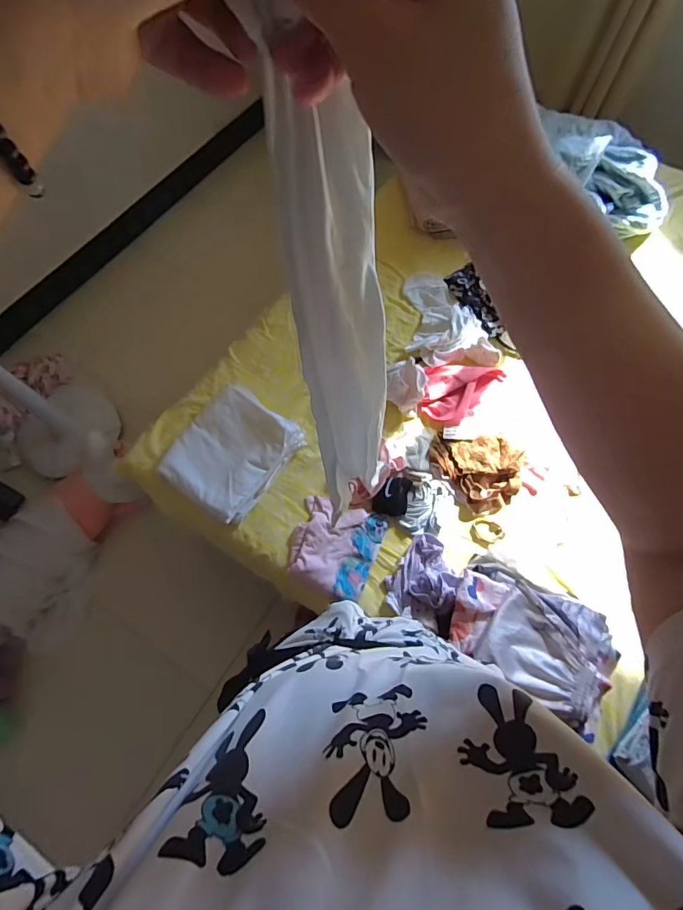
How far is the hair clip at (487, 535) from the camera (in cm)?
96.4
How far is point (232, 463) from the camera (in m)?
0.964
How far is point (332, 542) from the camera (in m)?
0.910
